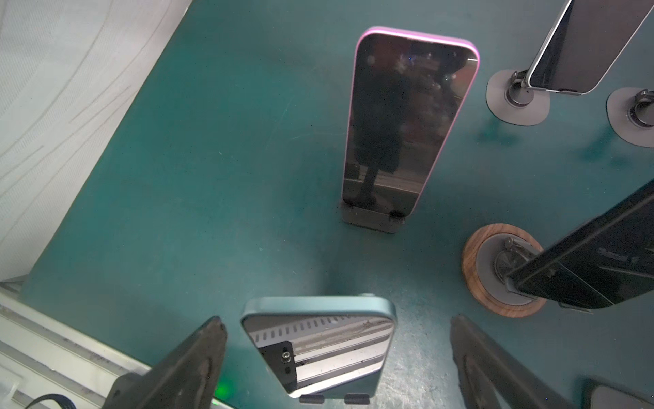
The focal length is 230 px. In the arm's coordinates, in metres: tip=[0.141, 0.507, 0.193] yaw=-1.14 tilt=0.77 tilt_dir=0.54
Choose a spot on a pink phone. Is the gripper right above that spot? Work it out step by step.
Pink phone: pixel (414, 70)
Where the gripper would land: (337, 323)
Error right in the picture ≈ 0.048 m
Error up in the picture ≈ 0.128 m
Picture right, in the arm's axes = (cos(yaw), sin(yaw)) = (cos(-1.14), sin(-1.14)) = (0.418, -0.909)
Picture up, in the arm's axes = (-sin(yaw), cos(yaw)) = (0.909, 0.418)
Move = error right × picture right + error up × picture up = 0.048 × (0.418, -0.909) + 0.128 × (0.909, 0.418) = (0.136, 0.010) m
New position = tip + move = (0.141, 0.507) + (0.136, 0.010) = (0.277, 0.517) m
Distance to move = √(0.136² + 0.010²) = 0.136 m
Lined up (within 0.02 m)? 0.136 ≥ 0.02, so no
